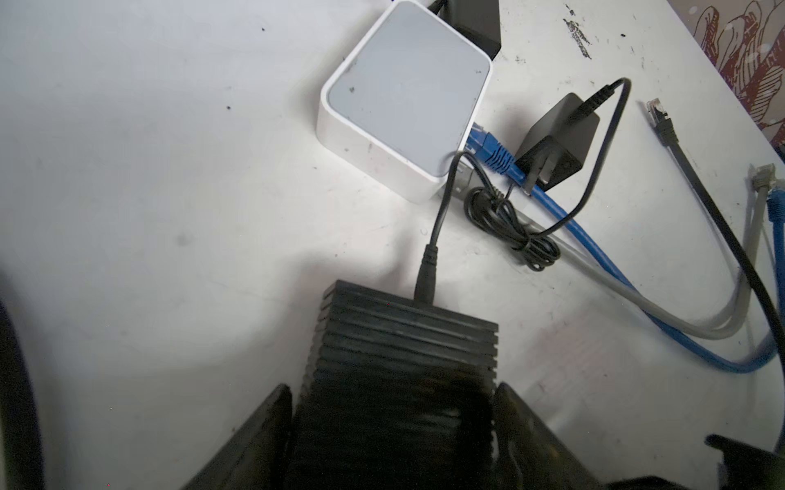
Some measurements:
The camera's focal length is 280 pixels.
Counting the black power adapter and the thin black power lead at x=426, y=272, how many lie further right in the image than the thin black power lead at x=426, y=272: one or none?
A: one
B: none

A

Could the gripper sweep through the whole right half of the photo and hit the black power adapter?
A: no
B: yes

B

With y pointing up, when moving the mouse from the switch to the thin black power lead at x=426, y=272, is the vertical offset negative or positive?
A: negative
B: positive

B

